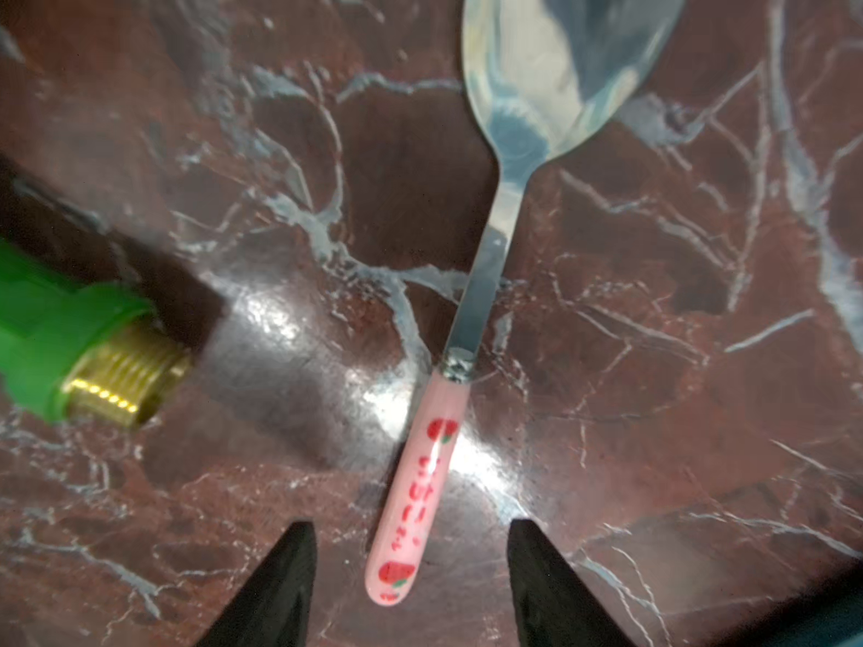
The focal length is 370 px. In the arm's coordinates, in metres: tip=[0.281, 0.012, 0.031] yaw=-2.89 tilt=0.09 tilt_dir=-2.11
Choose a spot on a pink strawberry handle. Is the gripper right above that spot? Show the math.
Pink strawberry handle: at (402, 532)
Going straight down, the gripper lands at: (410, 516)
Offset right in the image ≈ -0.001 m
Offset up in the image ≈ -0.006 m
Image right, in the arm's axes = (cos(yaw), sin(yaw)) = (cos(-2.89), sin(-2.89)) = (-0.969, -0.249)
Image up, in the arm's axes = (-sin(yaw), cos(yaw)) = (0.249, -0.969)
Move = offset right × image right + offset up × image up = -0.001 × (-0.969, -0.249) + (-0.006) × (0.249, -0.969) = (-0.001, 0.006) m
Target = tip + move = (0.281, 0.012) + (-0.001, 0.006) = (0.280, 0.018) m
Distance to move = √((-0.001)² + 0.006²) = 0.006 m
Lined up (within 0.02 m)? 0.006 < 0.02, so yes
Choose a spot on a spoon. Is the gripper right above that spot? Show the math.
Spoon: at (567, 85)
Going straight down, the gripper lands at: (410, 516)
Offset right in the image ≈ 0.027 m
Offset up in the image ≈ 0.094 m
Image right, in the arm's axes = (cos(yaw), sin(yaw)) = (cos(-2.89), sin(-2.89)) = (-0.969, -0.249)
Image up, in the arm's axes = (-sin(yaw), cos(yaw)) = (0.249, -0.969)
Move = offset right × image right + offset up × image up = 0.027 × (-0.969, -0.249) + 0.094 × (0.249, -0.969) = (-0.003, -0.098) m
Target = tip + move = (0.281, 0.012) + (-0.003, -0.098) = (0.278, -0.086) m
Distance to move = √((-0.003)² + (-0.098)²) = 0.098 m
Lined up (within 0.02 m)? 0.098 ≥ 0.02, so no
